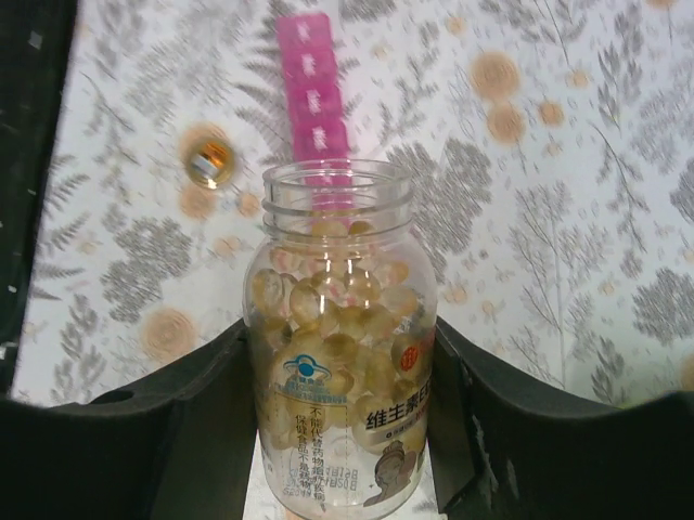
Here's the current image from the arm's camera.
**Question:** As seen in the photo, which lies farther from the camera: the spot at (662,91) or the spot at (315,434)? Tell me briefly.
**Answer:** The spot at (662,91) is further away.

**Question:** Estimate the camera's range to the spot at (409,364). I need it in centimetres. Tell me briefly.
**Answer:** Roughly 10.1 cm.

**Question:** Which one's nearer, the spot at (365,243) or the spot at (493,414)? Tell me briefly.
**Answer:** The spot at (493,414), I think.

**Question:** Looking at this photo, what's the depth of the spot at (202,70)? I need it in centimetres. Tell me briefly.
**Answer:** 33.5 cm, roughly.

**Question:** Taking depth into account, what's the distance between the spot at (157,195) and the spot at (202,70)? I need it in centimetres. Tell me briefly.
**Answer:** roughly 10.5 cm

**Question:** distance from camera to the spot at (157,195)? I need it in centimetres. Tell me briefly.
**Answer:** Depth: 32.6 cm.

